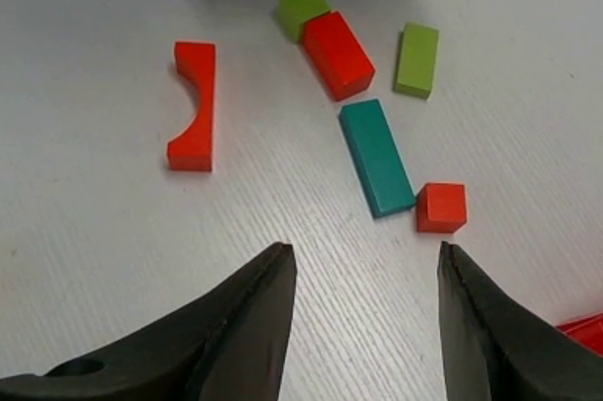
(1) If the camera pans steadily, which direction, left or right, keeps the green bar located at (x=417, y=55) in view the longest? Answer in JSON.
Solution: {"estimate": "right"}
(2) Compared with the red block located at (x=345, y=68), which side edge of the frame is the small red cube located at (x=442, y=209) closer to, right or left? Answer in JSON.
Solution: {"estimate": "right"}
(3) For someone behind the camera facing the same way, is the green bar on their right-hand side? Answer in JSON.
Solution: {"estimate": "yes"}
